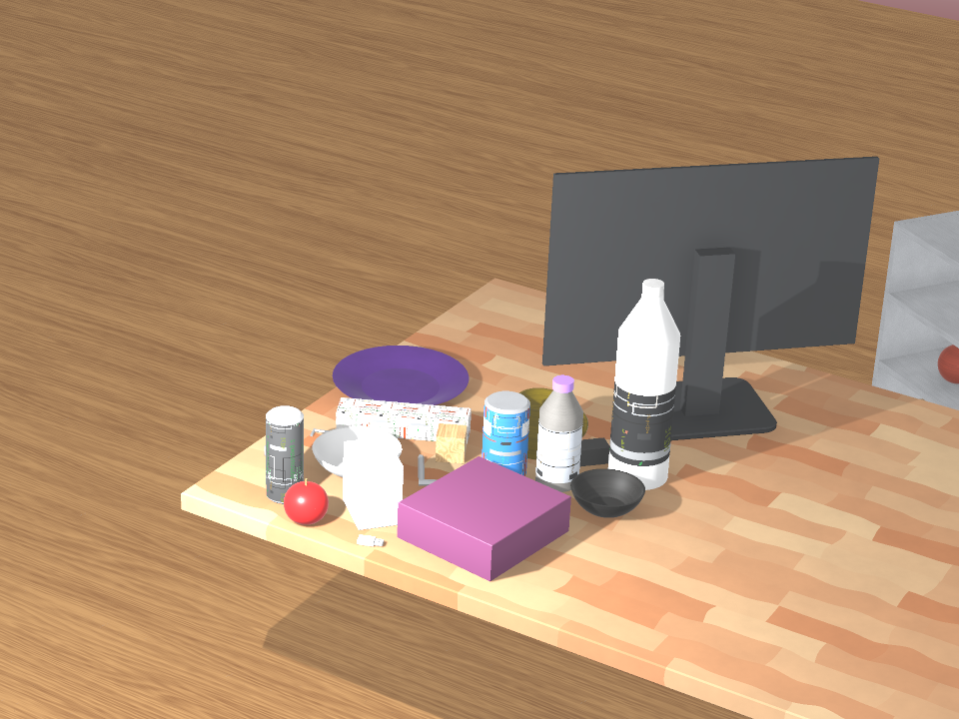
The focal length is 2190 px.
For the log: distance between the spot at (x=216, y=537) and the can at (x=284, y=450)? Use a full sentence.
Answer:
In the real scene, the spot at (x=216, y=537) and the can at (x=284, y=450) are separated by 1.23 m, point to point.
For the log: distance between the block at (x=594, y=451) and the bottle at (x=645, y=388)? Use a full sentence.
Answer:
In the real scene, the block at (x=594, y=451) and the bottle at (x=645, y=388) are separated by 0.17 m, point to point.
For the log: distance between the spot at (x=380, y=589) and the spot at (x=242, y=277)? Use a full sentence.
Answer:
In the real scene, the spot at (x=380, y=589) and the spot at (x=242, y=277) are separated by 1.41 m, point to point.
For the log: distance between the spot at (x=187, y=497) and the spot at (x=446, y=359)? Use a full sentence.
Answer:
In the real scene, the spot at (x=187, y=497) and the spot at (x=446, y=359) are separated by 0.55 m, point to point.
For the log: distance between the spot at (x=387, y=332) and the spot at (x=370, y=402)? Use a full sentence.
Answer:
In the real scene, the spot at (x=387, y=332) and the spot at (x=370, y=402) are separated by 1.78 m, point to point.
